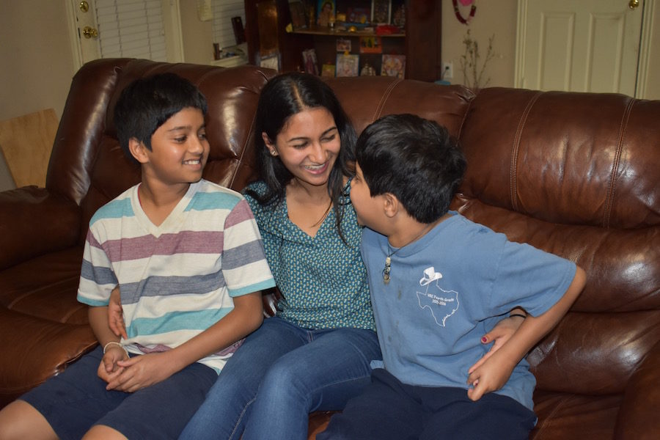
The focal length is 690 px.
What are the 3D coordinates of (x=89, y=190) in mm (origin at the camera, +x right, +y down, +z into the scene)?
(-908, -112, 2602)

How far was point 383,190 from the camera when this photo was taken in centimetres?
157

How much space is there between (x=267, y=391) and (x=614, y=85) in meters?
3.24

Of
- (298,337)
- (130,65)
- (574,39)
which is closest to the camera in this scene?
(298,337)

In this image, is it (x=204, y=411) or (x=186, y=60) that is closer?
(x=204, y=411)

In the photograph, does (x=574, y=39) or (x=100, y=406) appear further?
(x=574, y=39)

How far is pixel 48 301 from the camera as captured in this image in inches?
85.7

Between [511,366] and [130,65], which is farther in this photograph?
[130,65]

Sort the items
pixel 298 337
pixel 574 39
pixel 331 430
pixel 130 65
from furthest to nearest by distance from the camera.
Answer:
pixel 574 39
pixel 130 65
pixel 298 337
pixel 331 430

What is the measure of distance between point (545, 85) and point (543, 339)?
2854 millimetres

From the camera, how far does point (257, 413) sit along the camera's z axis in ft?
5.02

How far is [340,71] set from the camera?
5043mm

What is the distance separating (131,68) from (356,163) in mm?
1256

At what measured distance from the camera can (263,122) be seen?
183 centimetres

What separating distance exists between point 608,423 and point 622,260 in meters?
0.40

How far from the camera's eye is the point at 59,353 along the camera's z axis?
183 cm

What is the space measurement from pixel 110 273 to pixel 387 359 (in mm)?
784

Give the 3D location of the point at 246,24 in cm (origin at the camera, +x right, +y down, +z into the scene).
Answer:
(-59, -138, 485)

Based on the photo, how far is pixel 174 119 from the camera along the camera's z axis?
5.71ft

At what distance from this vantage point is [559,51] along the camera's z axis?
417cm

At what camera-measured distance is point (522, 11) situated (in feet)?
13.8

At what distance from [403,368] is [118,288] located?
0.81 meters

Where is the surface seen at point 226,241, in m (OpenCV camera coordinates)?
(-0.26, 0.05, 1.75)
